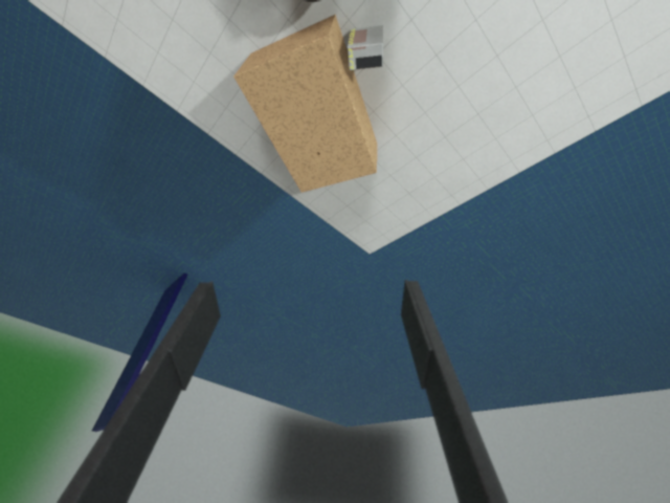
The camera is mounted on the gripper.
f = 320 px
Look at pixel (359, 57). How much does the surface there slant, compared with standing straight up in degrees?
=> roughly 90 degrees
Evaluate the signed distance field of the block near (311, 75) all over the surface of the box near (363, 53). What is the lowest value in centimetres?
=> roughly 0.6cm
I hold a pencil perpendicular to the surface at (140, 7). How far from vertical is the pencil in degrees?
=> roughly 0 degrees
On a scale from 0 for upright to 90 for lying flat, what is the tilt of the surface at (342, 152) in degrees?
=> roughly 90 degrees
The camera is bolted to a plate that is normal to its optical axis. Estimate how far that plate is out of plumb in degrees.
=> roughly 40 degrees
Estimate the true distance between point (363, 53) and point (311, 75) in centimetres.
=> roughly 5.6cm
